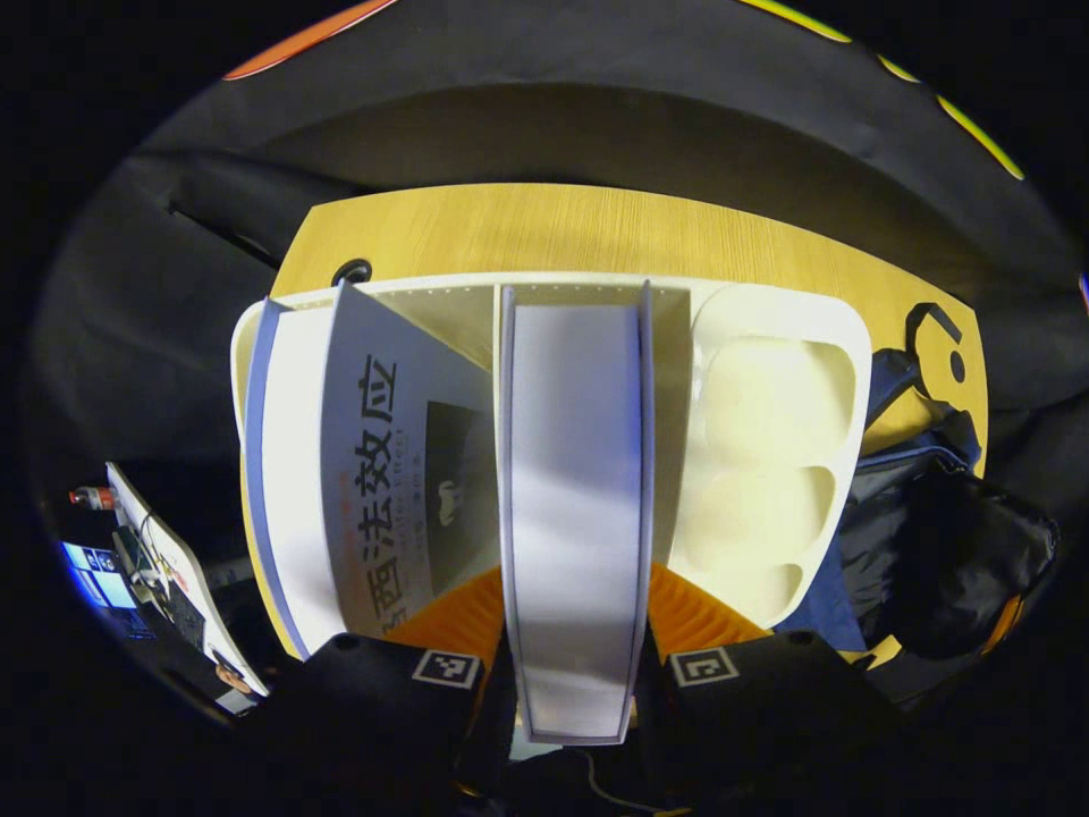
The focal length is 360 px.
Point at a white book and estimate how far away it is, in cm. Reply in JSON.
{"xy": [572, 364], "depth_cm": 9.3}
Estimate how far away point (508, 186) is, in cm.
32.5
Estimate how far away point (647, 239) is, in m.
0.325
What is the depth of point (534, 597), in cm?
8.8
